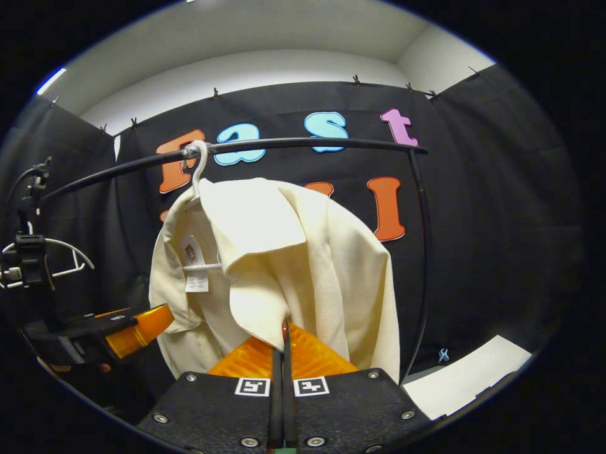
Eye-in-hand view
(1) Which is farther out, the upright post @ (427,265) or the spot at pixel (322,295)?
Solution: the upright post @ (427,265)
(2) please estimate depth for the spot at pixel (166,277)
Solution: ~25.9 cm
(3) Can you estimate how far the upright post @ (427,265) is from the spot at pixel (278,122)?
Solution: ~91.5 cm
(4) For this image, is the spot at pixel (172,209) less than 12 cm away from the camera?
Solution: no
